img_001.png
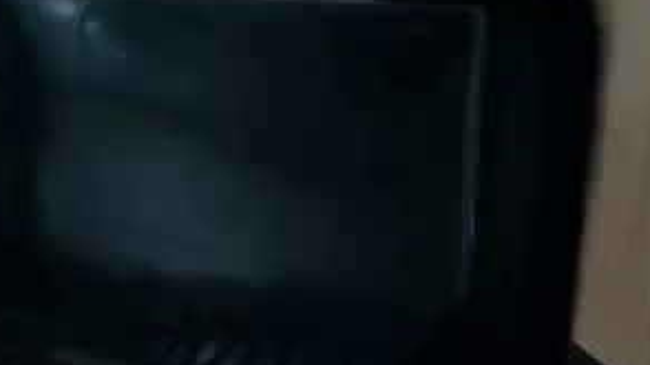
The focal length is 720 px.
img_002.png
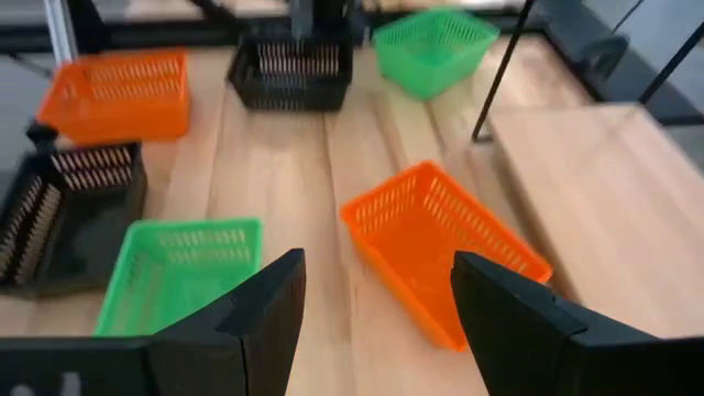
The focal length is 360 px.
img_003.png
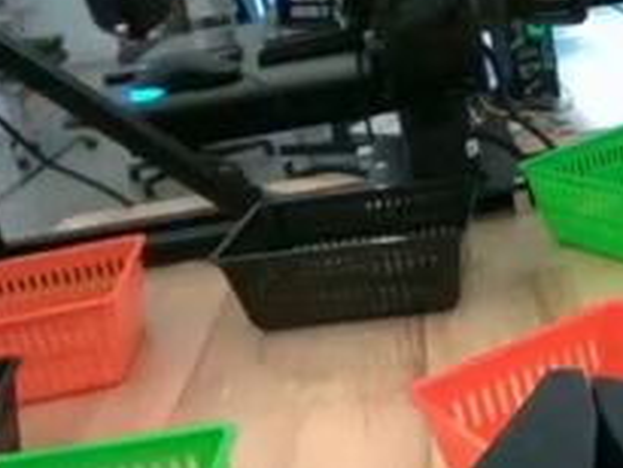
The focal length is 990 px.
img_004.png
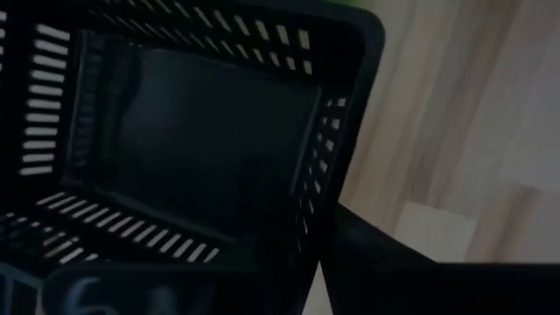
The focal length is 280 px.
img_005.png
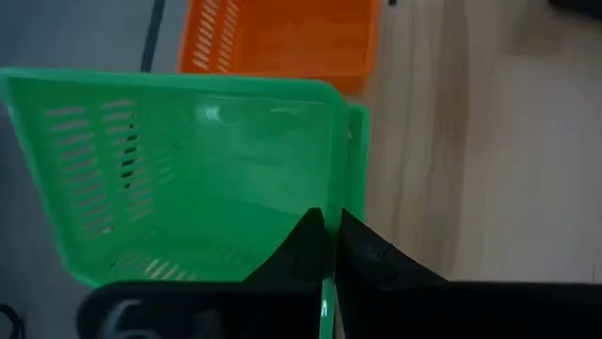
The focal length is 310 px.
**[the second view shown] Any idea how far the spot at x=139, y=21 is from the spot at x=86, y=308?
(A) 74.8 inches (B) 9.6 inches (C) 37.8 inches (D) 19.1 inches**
D

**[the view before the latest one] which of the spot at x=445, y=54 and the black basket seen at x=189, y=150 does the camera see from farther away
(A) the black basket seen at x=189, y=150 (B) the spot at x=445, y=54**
A

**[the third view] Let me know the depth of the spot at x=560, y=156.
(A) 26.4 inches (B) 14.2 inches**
A

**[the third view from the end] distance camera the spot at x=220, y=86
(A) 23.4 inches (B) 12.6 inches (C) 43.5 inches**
C

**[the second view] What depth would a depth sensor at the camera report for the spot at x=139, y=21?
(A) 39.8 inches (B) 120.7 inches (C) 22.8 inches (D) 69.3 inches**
C

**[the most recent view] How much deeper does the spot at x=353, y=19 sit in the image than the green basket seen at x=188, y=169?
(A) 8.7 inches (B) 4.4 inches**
B

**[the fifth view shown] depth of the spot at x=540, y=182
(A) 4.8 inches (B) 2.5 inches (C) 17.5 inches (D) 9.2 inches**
D

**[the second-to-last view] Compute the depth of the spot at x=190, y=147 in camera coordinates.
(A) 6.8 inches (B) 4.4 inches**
A

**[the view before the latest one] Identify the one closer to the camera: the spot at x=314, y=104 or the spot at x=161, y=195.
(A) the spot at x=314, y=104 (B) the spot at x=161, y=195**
A

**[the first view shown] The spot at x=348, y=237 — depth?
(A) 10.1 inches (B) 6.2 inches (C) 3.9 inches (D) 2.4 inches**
B

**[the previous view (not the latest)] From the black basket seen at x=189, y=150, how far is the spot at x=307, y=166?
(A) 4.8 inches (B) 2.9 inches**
B

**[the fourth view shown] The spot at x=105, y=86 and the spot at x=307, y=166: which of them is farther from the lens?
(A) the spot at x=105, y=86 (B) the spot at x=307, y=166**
A

